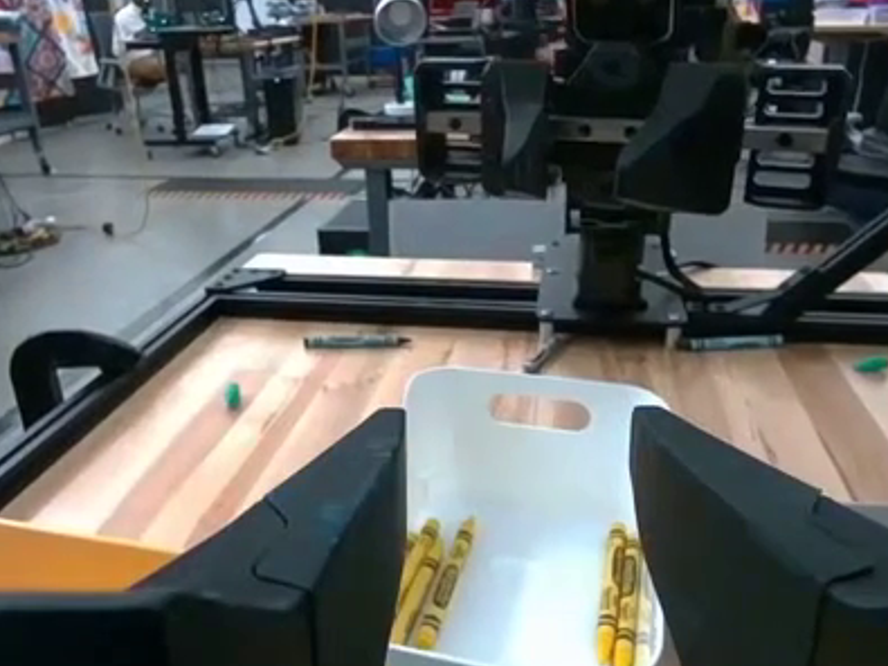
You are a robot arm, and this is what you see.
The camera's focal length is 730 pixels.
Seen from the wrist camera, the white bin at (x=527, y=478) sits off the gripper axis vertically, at 17.5 cm down.
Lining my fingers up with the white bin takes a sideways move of 2.8 cm right.
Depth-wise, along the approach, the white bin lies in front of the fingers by 26.8 cm.
